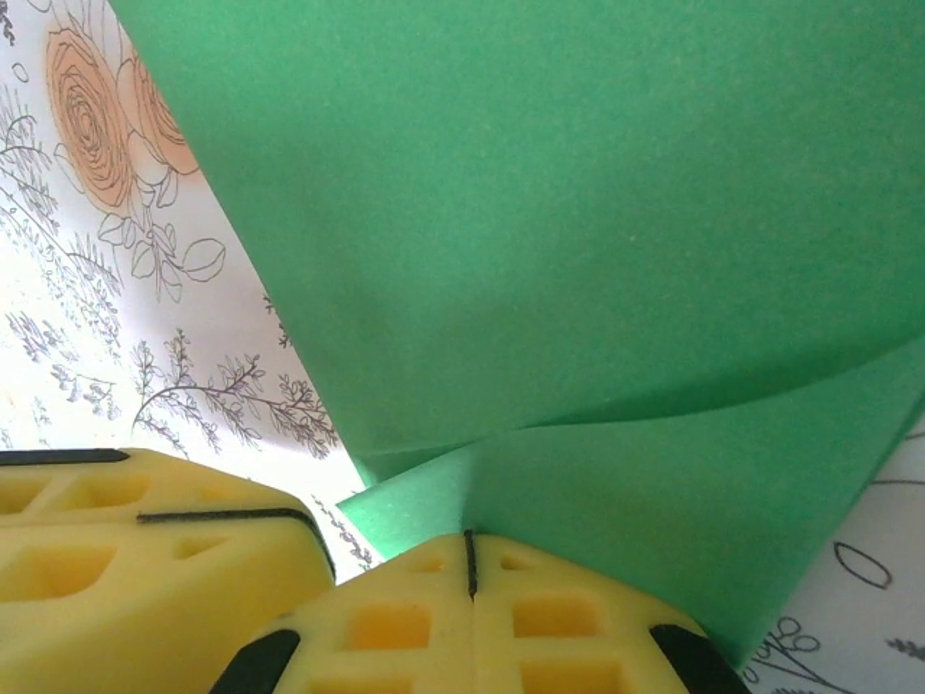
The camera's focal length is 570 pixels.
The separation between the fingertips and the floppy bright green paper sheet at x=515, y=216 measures 58 mm.
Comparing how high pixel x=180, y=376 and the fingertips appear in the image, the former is higher.
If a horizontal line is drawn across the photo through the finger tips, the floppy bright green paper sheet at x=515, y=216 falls above it.
